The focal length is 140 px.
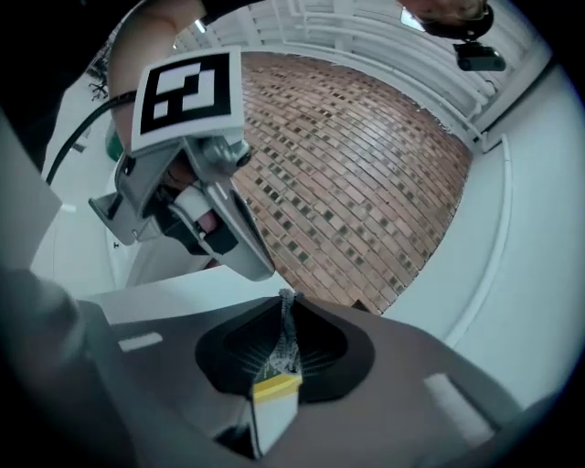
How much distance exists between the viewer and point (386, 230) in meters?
0.603

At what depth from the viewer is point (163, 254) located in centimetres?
40.3

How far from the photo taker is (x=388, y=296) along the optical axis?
0.560 meters

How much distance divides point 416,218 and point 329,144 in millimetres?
627

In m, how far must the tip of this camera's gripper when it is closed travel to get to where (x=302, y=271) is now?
0.576

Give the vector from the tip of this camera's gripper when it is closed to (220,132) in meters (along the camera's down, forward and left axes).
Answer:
(-0.106, -0.047, 0.030)

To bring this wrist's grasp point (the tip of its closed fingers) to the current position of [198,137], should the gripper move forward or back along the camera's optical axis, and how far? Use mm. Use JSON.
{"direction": "back", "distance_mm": 48}

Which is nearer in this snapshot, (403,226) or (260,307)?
(260,307)

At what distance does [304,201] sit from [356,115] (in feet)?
2.300

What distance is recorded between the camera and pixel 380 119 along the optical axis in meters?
0.664

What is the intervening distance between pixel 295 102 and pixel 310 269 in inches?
44.31

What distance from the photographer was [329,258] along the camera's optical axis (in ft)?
2.106

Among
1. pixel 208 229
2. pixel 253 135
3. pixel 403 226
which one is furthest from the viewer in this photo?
pixel 253 135

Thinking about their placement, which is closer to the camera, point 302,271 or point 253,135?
point 302,271

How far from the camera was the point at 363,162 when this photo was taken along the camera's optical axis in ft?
2.165

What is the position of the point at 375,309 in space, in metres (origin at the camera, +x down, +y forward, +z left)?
(0.392, 0.565, -0.418)

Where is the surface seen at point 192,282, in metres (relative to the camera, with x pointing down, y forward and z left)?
(0.099, 0.217, 0.184)

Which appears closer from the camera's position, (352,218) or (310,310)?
(310,310)

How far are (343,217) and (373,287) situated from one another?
378 mm

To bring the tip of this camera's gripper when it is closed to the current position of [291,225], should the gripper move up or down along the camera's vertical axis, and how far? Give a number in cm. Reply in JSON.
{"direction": "up", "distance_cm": 7.8}

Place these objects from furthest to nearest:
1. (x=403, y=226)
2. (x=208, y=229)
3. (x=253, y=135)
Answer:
(x=253, y=135), (x=403, y=226), (x=208, y=229)

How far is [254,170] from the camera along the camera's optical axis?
771 mm

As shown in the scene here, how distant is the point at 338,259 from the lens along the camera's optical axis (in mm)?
633

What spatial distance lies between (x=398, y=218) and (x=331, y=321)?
75.8 cm

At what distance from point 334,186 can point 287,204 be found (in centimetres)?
26.0

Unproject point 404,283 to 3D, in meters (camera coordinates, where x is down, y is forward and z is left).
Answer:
(0.269, 0.550, -0.570)

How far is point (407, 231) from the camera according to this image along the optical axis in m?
0.579
